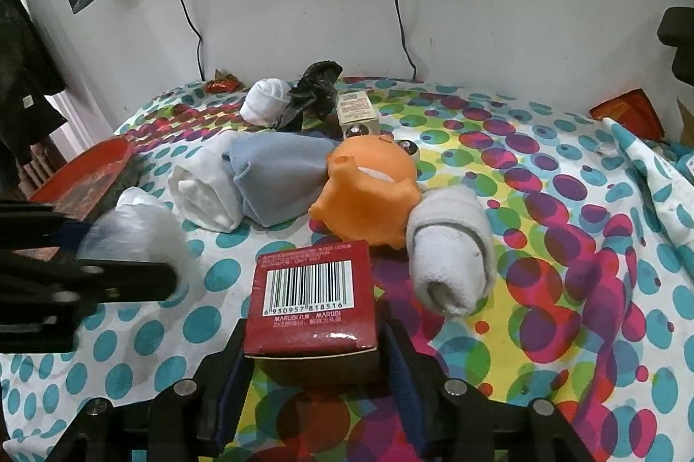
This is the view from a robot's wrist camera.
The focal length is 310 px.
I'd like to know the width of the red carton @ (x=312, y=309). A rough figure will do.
4 centimetres.
